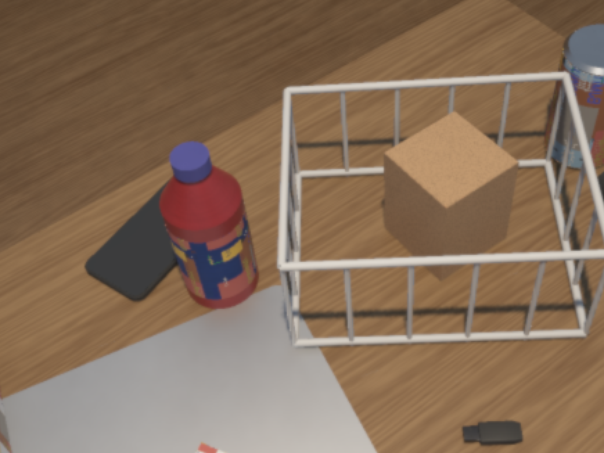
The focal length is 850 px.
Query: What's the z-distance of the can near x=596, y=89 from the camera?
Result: 729 millimeters
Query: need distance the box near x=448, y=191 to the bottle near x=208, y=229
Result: 190 millimeters
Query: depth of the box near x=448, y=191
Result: 674 millimeters
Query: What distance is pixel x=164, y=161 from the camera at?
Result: 1959 millimeters
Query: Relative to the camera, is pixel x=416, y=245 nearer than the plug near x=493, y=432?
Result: nope
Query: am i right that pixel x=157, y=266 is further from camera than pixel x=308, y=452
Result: yep
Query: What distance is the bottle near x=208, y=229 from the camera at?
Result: 659 millimeters
